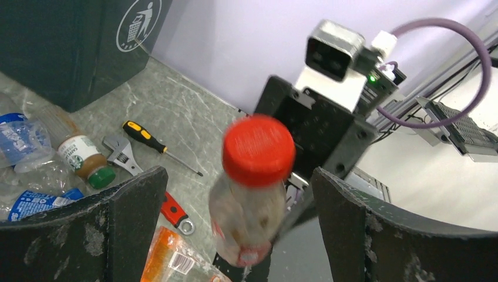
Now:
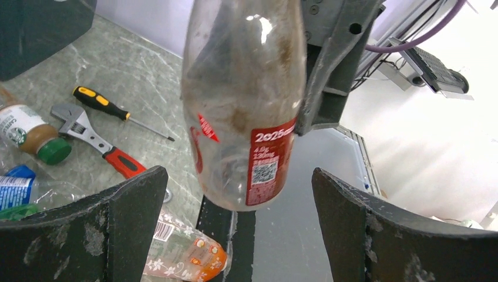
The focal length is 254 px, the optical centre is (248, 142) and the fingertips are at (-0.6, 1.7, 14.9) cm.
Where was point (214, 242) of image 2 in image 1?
[228, 280]
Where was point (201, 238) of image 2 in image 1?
[218, 275]
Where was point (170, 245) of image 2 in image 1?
[188, 278]
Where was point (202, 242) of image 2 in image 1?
[218, 279]
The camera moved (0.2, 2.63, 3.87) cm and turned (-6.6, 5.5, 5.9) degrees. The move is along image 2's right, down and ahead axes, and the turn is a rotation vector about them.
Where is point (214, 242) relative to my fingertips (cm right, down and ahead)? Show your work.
Match in image 1: (228, 280)
Lens distortion: small
Without the rotation = (228, 280) rotated by (6.6, -5.5, -5.9) degrees = (217, 248)
Shift in y = 248 - 242 = 6 px, too small to triangulate
Estimated depth ≈ 37.6 cm
Right of the camera = (x - centre x) · depth / focal length = (214 - 248) · 37.6 / 254 = -5.0 cm
Down from the camera = (y - centre y) · depth / focal length = (242 - 142) · 37.6 / 254 = 14.8 cm
Offset = (right, down, depth) - fingertips = (-5.0, 14.8, 37.6) - (-0.6, 1.7, 14.9) = (-4.4, 13.1, 22.7) cm
Between the fingers? no
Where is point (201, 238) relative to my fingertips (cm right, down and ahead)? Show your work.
Match in image 1: (218, 275)
Lens distortion: small
Without the rotation = (218, 275) rotated by (6.6, -5.5, -5.9) degrees = (207, 245)
Shift in y = 245 - 238 = 7 px, too small to triangulate
Estimated depth ≈ 36.2 cm
Right of the camera = (x - centre x) · depth / focal length = (201 - 248) · 36.2 / 254 = -6.7 cm
Down from the camera = (y - centre y) · depth / focal length = (238 - 142) · 36.2 / 254 = 13.7 cm
Offset = (right, down, depth) - fingertips = (-6.7, 13.7, 36.2) - (-0.6, 1.7, 14.9) = (-6.1, 12.0, 21.3) cm
Between the fingers? no
